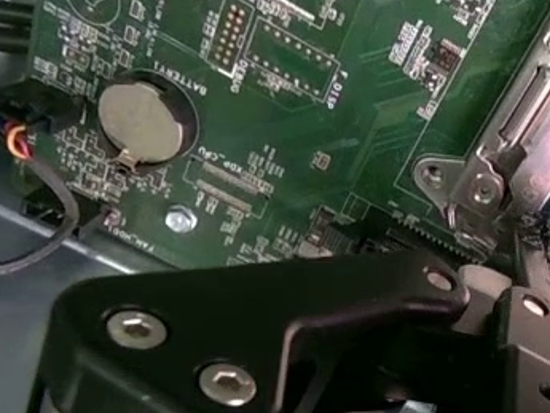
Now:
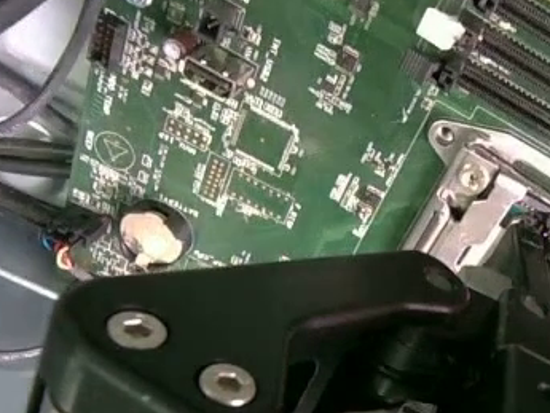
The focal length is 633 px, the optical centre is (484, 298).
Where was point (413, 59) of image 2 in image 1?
out of view
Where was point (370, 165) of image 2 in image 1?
[449, 6]
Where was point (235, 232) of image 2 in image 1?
[255, 116]
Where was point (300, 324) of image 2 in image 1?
on the gripper
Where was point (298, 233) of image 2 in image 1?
[343, 116]
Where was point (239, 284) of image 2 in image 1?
on the gripper
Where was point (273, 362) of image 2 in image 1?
on the gripper
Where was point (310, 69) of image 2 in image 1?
out of view
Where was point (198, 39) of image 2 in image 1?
out of view
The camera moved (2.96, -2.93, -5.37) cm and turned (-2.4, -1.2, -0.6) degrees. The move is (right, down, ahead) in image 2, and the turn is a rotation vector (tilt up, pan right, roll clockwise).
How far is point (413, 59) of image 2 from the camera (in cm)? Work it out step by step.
Match in image 1: out of view, so can't triangulate
Estimated depth ≈ 14.9 cm
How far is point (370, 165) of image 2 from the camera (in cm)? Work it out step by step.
Match in image 1: (449, 6)
Lens distortion: small
Corrected for the turn = (449, 6) rotated by (2.4, 1.2, 0.6) degrees = (465, -27)
Shift in y = -27 − 165 = -192 px
Pixels from centre = -27 − 298 = -325 px
Depth = (focal length × move down − pixels from centre × move ahead) ÷ shift = (633 × (-2.93) − (-325) × (-5.37)) ÷ (-192) = (-1854.69 − 1745.25) ÷ (-192) = -3599.94 ÷ (-192) = 18.7 cm
